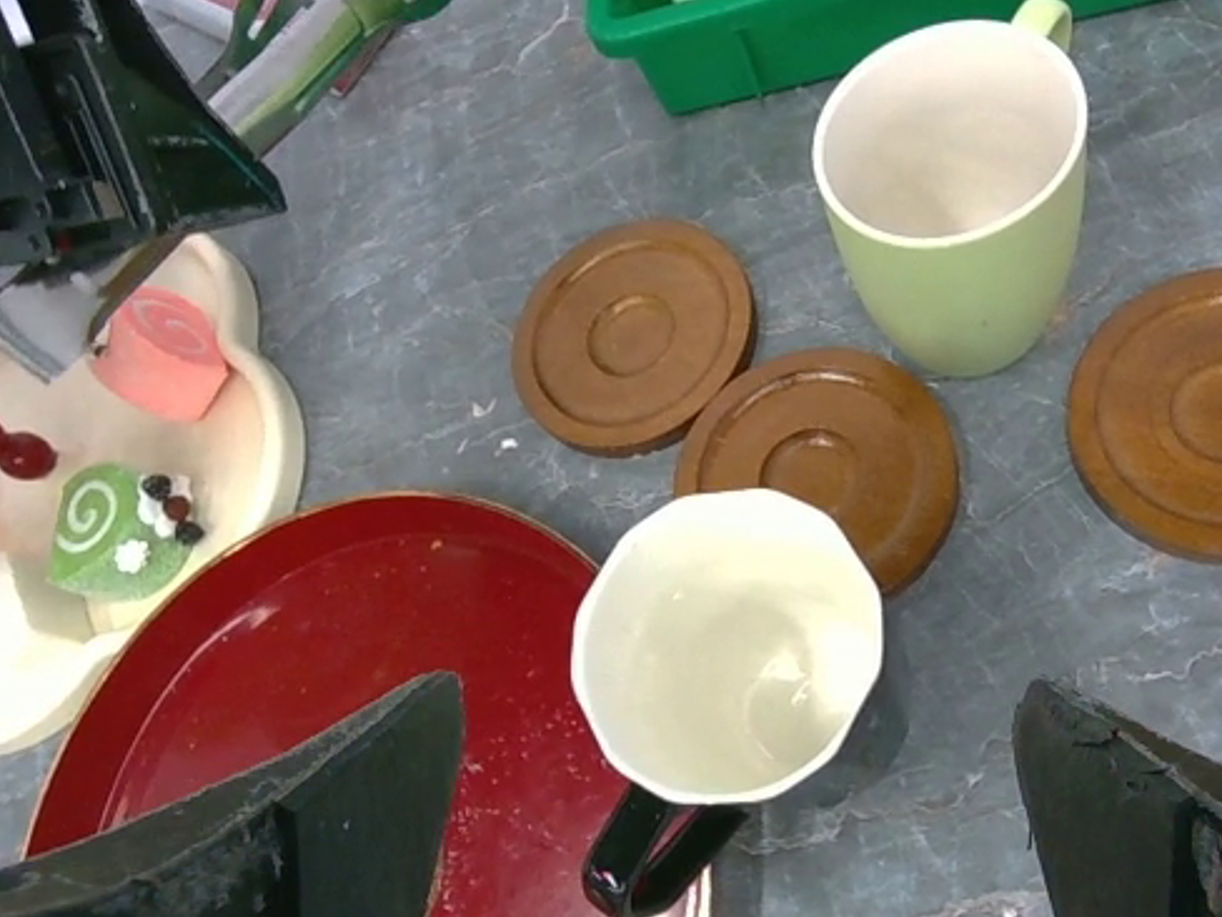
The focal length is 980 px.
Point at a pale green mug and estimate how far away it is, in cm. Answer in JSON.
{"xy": [952, 184], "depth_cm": 35.7}
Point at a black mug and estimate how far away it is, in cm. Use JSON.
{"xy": [724, 645], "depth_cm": 30.6}
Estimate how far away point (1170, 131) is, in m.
0.386
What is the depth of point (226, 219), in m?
0.312
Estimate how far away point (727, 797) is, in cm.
23.9
